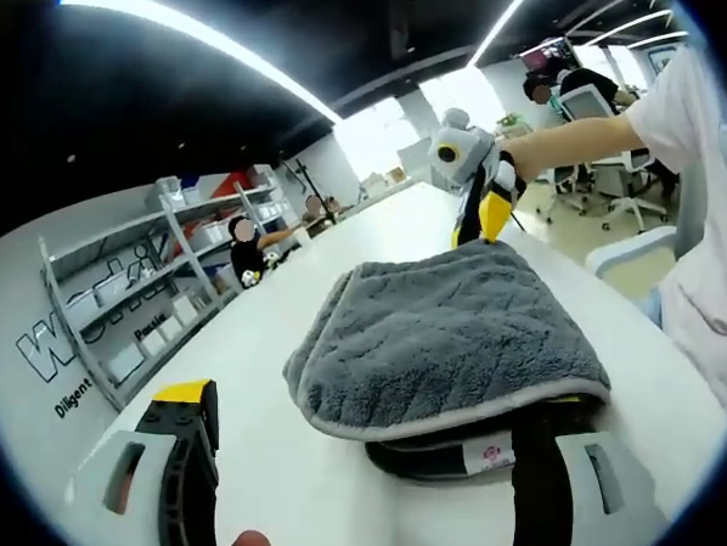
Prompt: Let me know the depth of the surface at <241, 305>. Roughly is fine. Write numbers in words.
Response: thirty-eight inches

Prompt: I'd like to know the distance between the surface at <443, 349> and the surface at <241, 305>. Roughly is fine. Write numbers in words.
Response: forty inches

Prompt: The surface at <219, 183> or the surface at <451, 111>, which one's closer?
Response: the surface at <451, 111>

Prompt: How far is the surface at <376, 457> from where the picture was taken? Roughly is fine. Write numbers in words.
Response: five inches

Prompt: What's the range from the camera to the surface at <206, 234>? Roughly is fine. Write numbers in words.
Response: one hundred two inches

